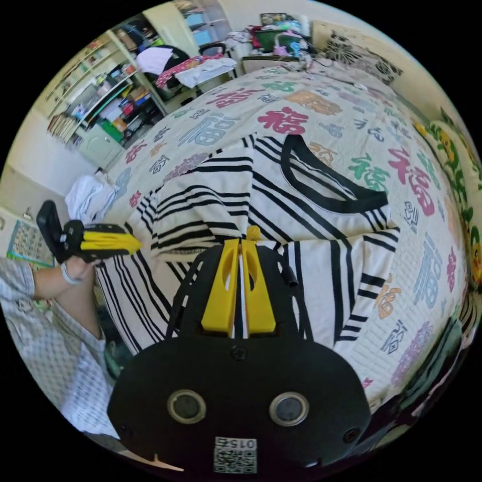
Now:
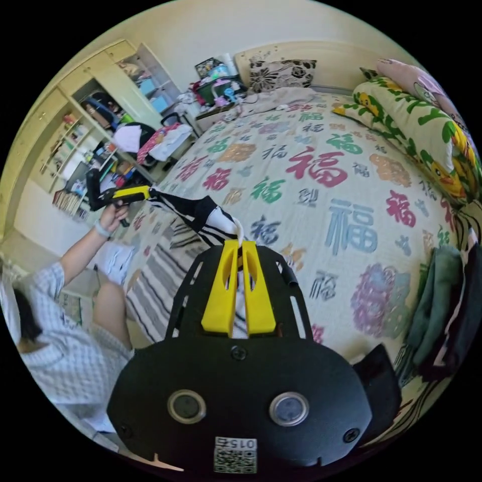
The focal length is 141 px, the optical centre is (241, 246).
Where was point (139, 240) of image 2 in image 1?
[127, 179]
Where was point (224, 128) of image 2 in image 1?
[285, 73]
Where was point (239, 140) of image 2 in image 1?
[314, 90]
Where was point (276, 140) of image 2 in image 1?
[366, 116]
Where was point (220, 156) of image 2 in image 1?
[285, 95]
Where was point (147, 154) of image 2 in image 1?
[172, 77]
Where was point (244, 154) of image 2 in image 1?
[326, 108]
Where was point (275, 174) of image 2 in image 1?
[377, 159]
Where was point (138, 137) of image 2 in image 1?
[166, 60]
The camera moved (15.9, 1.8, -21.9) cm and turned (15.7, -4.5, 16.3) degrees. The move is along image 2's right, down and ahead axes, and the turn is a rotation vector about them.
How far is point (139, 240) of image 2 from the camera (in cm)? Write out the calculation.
Same point in image 1: (127, 179)
Lens distortion: too large to triangulate
Depth by eye ≈ 64.6 cm
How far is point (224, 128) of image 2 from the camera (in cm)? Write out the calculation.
Same point in image 1: (285, 73)
Lens distortion: too large to triangulate
Depth by eye ≈ 87.3 cm
